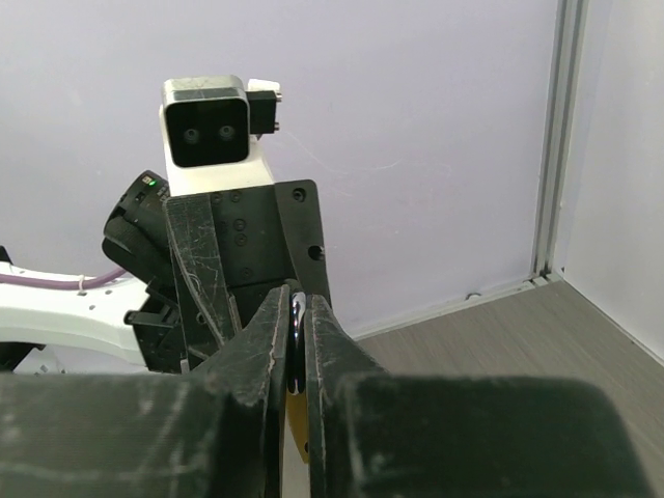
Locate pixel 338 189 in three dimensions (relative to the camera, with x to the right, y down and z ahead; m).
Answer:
(0.010, -0.102, 0.767)

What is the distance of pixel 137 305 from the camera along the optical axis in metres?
0.350

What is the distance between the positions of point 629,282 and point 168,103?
79.5 centimetres

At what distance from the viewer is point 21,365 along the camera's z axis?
1.437 ft

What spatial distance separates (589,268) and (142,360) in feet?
2.587

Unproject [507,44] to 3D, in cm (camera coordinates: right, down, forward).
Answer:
(27.3, -32.0, 71.2)

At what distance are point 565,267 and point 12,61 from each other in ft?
3.222

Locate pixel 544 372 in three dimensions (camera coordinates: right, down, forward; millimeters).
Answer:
(339, 199, 735)

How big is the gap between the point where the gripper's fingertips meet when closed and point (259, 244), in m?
0.077

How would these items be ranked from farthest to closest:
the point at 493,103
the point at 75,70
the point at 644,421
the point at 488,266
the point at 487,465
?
the point at 488,266
the point at 493,103
the point at 644,421
the point at 75,70
the point at 487,465

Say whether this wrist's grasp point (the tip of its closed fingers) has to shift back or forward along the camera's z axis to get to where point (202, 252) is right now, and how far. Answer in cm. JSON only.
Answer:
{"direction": "forward", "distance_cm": 5.5}

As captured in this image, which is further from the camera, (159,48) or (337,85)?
(337,85)

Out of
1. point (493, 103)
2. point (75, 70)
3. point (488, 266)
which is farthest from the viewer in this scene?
point (488, 266)

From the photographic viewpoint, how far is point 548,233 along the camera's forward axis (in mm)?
909

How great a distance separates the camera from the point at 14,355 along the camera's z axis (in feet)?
1.408

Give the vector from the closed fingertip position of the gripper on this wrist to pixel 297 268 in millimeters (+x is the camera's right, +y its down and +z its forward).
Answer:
(-5, -8, 62)

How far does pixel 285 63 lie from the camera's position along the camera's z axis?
644mm

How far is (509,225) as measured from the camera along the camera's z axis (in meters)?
0.901

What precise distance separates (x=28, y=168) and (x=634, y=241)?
927mm

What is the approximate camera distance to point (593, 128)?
2.426 ft

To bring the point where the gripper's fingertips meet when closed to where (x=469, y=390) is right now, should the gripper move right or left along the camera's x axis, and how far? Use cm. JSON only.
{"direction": "right", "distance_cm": 2.2}

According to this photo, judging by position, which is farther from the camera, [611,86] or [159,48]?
[611,86]

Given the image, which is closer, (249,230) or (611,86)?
(249,230)

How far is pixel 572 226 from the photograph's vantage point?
33.69 inches

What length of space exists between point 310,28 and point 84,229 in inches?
18.22

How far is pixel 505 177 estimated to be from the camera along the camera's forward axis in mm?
841

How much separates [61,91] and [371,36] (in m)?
0.442
